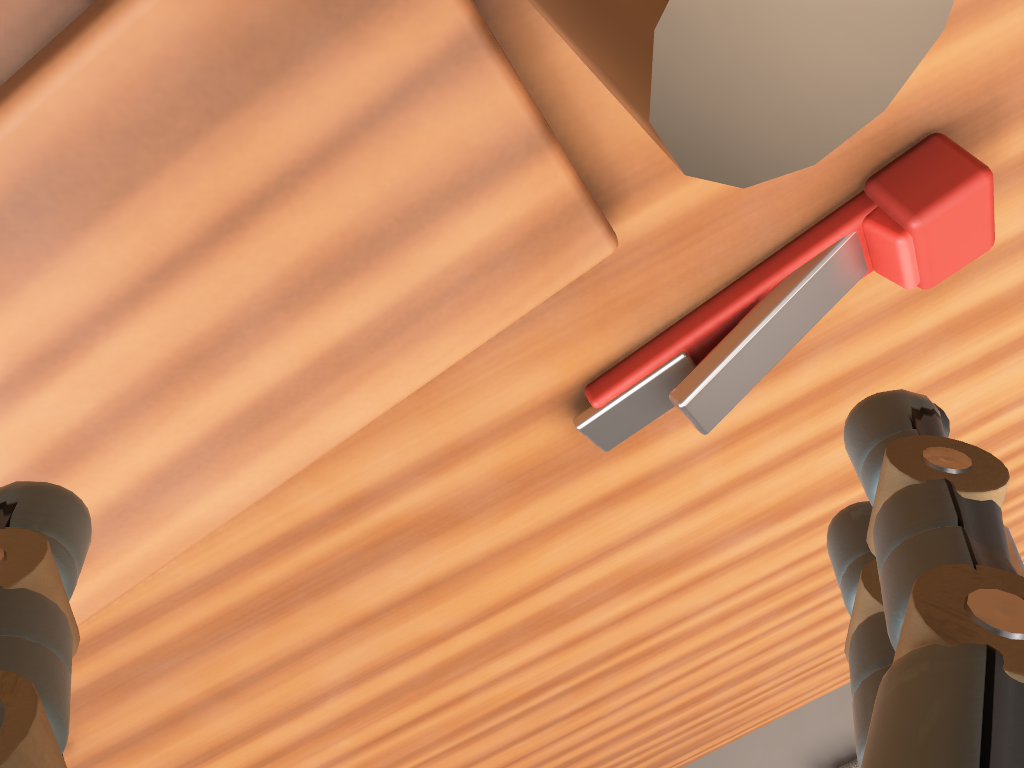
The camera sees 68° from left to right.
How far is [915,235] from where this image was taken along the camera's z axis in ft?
0.821

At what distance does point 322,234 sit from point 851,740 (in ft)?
8.652

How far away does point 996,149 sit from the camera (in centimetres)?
27.7

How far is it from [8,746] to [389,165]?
137 mm

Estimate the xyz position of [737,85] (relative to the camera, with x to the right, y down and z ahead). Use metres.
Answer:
(0.018, -0.023, 0.060)

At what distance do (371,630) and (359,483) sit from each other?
12.5cm

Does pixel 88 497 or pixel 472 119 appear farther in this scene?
pixel 88 497

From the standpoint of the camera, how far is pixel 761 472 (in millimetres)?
406

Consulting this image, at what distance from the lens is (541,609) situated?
0.434 m

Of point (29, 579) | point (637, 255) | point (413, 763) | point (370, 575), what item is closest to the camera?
point (29, 579)

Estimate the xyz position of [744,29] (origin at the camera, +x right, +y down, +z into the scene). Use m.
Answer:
(0.017, -0.026, 0.057)

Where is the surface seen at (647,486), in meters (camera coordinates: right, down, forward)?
(0.066, 0.050, 0.371)

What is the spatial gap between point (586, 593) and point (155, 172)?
34.7 cm

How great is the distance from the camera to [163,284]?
178 mm

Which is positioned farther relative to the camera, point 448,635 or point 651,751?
point 651,751

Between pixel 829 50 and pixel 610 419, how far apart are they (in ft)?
0.766

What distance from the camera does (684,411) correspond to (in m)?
0.272

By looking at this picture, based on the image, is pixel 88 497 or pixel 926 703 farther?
pixel 88 497

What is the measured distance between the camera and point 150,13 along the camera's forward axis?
0.137 meters

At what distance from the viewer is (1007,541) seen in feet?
0.289

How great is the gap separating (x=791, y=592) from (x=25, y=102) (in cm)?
57.8

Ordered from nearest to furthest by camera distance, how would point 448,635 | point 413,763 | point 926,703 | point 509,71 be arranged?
point 926,703
point 509,71
point 448,635
point 413,763

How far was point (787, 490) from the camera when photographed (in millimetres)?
437
